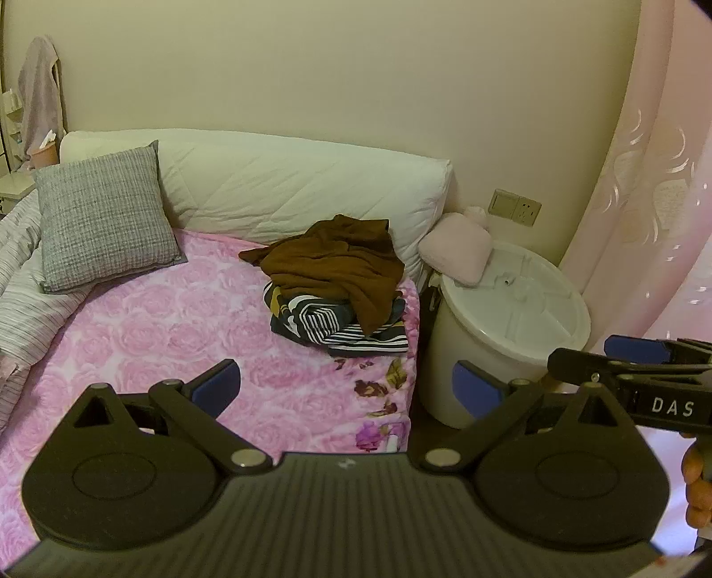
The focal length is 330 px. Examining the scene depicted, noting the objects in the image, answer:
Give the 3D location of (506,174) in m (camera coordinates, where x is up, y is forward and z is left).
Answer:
(0.317, 0.862, -0.471)

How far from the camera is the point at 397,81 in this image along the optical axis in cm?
77.8

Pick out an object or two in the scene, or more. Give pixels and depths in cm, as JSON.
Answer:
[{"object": "long white pillow", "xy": [312, 191], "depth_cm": 85.4}, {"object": "white lidded bucket", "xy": [512, 320], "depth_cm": 77.6}, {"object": "grey cushion", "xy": [103, 218], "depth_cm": 69.0}, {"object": "crumpled brown garment", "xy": [334, 262], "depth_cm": 74.7}, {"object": "pink rose bedspread", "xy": [178, 329], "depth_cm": 68.6}, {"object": "pink cushion", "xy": [459, 249], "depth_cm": 85.4}]

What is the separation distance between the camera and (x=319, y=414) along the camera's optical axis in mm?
569

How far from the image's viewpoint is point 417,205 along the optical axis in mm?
844

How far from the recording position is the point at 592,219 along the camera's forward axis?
0.734 meters

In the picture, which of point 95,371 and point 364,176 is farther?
point 364,176

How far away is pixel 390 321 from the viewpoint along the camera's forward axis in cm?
68.9

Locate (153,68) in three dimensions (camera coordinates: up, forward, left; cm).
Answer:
(73.8, 83.2, 66.0)

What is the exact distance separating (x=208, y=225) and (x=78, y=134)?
91.3cm

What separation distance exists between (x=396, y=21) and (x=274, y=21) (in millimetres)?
341

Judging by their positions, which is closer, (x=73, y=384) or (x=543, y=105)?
(x=73, y=384)

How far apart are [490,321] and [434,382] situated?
1.167 ft

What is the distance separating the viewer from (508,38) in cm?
62.1

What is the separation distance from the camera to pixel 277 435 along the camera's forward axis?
1.734 ft

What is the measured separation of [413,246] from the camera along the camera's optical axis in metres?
0.889

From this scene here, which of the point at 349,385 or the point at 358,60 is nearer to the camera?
the point at 349,385

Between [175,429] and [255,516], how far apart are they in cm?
3.9
